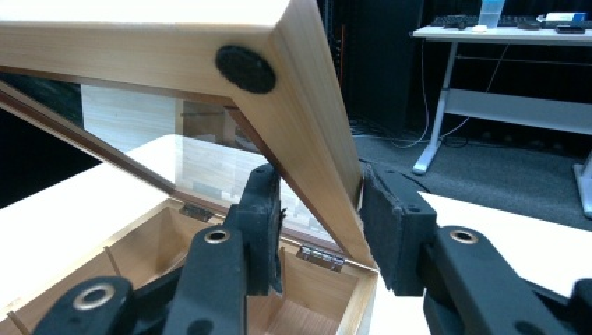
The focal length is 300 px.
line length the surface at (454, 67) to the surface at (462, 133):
0.50 meters
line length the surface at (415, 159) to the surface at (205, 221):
1.69 meters
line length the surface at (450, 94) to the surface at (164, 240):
1.79 meters
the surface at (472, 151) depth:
1.87 meters
